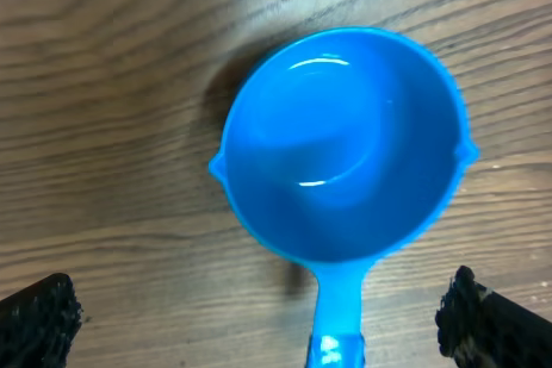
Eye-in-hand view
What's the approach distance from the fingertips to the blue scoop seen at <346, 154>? approximately 0.094 meters
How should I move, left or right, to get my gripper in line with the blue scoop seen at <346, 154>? right
